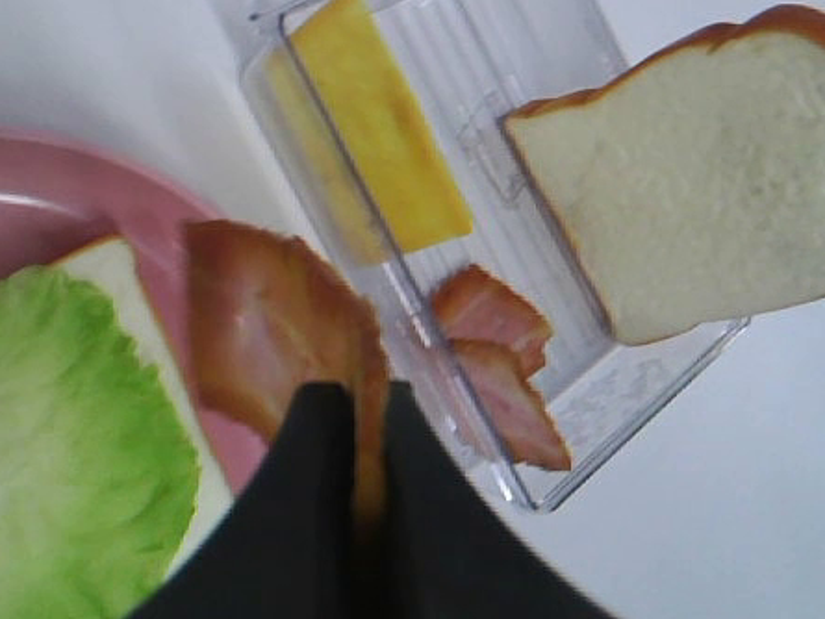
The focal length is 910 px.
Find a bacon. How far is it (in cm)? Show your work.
Location: (475, 308)
Endpoints: (440, 285), (543, 357)
Apparent span = √((543 − 440)² + (357 − 285)²) = 126 px
Physical span ≈ 5.0 cm
Depth = focal length × physical span / apparent span = 910 × 5.0 / 126 = 36.1 cm
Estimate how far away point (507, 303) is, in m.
0.360
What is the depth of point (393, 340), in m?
0.334
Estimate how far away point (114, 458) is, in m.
0.264
